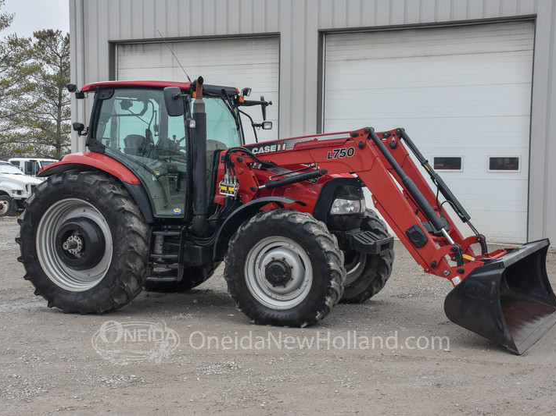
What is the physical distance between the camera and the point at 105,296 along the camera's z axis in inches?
267

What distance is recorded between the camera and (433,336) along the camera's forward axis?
6080mm

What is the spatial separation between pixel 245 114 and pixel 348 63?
6.73 metres

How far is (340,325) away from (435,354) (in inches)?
46.1

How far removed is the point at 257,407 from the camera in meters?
4.23

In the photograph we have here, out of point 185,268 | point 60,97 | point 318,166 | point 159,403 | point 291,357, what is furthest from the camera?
point 60,97

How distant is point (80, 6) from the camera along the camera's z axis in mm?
15458

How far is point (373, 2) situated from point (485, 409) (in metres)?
10.6

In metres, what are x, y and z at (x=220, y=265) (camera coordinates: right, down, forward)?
(-0.90, 0.91, 10.88)

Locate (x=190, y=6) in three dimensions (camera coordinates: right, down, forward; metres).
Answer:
(-1.88, -4.33, 14.76)

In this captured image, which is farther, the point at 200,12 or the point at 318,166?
the point at 200,12

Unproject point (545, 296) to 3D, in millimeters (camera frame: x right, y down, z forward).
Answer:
(2589, 856, 6697)

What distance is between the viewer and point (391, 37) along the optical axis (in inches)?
537

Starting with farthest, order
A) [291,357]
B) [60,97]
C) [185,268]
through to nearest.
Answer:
[60,97] > [185,268] > [291,357]

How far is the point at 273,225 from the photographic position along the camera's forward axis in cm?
622

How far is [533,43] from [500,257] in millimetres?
7898

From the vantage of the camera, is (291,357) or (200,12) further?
(200,12)

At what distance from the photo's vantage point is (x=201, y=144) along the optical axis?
685 cm

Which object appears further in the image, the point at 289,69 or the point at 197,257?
the point at 289,69

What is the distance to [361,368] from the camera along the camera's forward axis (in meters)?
5.05

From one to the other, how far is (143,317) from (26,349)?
4.75 ft

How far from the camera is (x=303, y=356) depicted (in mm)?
5354

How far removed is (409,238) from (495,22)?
8.26 meters
